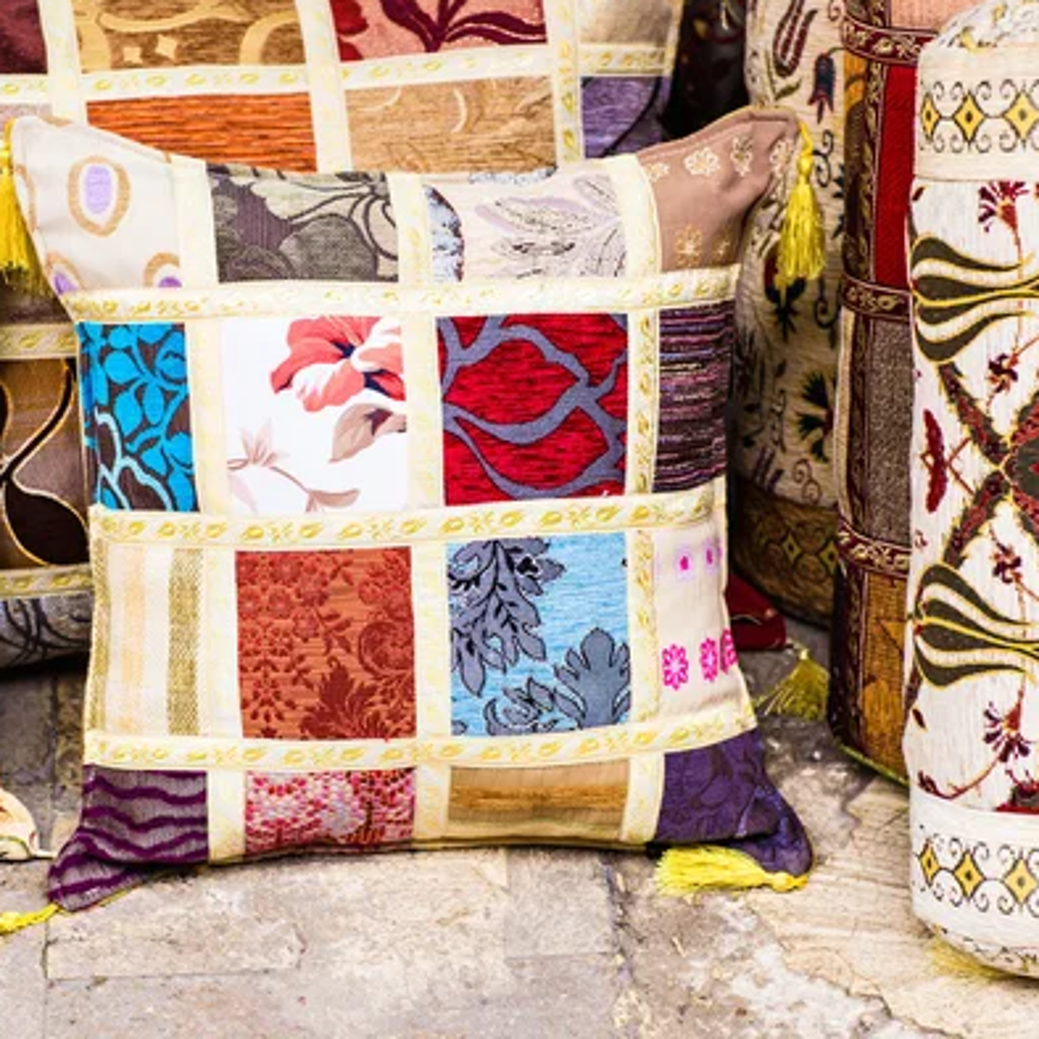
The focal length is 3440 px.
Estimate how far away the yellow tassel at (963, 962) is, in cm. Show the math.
Edge pixels: (930, 940), (999, 978)
True size ~ 4.7 cm
Apparent size = sqrt((999 - 930)**2 + (978 - 940)**2) = 79 px
Depth = focal length * true size / apparent size = 3440 * 4.7 / 79 = 204.7 cm
